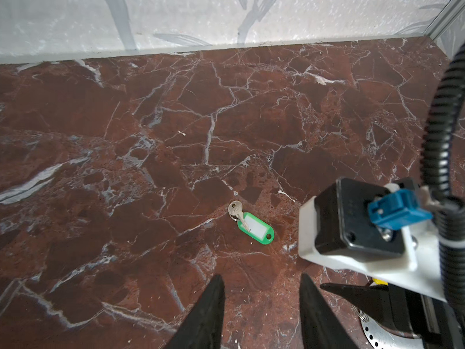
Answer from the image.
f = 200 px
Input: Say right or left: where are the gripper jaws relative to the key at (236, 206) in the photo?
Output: Right
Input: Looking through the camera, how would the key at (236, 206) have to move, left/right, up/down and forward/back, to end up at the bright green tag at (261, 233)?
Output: Right 3.1 cm, down 2.9 cm, back 0.9 cm
